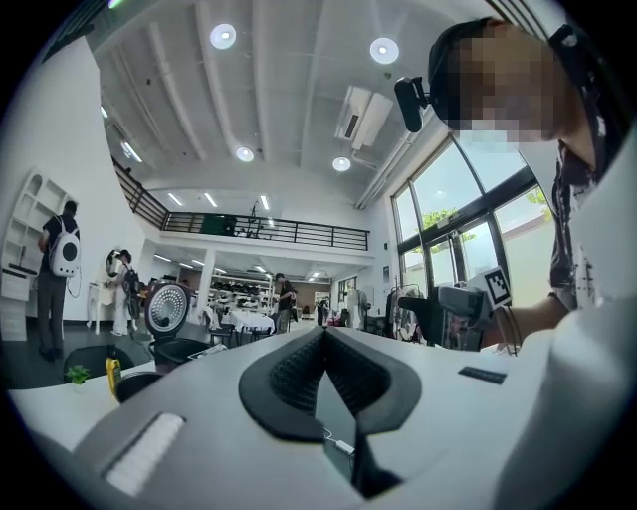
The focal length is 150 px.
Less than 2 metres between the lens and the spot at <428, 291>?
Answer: no
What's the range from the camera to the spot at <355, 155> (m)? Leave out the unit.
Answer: 4.47
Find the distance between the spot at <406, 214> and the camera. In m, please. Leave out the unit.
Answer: 4.05
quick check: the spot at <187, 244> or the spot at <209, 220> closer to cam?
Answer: spot at <187, 244>
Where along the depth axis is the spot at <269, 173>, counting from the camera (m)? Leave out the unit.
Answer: 5.45
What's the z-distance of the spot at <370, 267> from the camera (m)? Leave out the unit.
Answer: 5.25
